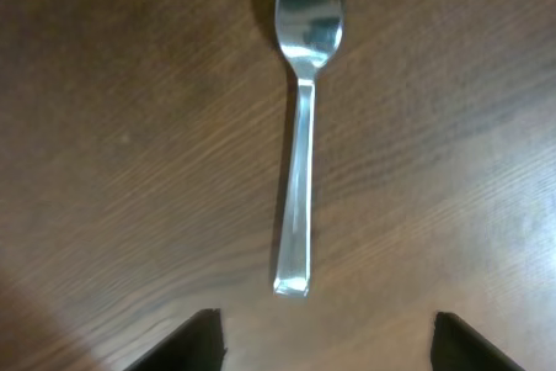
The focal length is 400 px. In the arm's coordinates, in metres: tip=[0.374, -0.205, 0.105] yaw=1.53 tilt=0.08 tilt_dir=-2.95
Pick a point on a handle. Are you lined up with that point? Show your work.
Handle: at (293, 273)
Spot straight below the gripper: (329, 178)
Gap right in the picture ~ -0.019 m
Gap up in the picture ~ -0.055 m
Picture right, in the arm's axes = (cos(yaw), sin(yaw)) = (cos(1.53), sin(1.53)) = (0.041, 0.999)
Picture up, in the arm's axes = (-sin(yaw), cos(yaw)) = (-0.999, 0.041)
Move = gap right * picture right + gap up * picture up = -0.019 * (0.041, 0.999) + (-0.055) * (-0.999, 0.041) = (0.054, -0.021) m
Target = tip + move = (0.374, -0.205) + (0.054, -0.021) = (0.428, -0.226) m
Distance to move = sqrt(0.054**2 + (-0.021)**2) = 0.058 m
Lined up (within 0.02 m)? 0.058 >= 0.02, so no
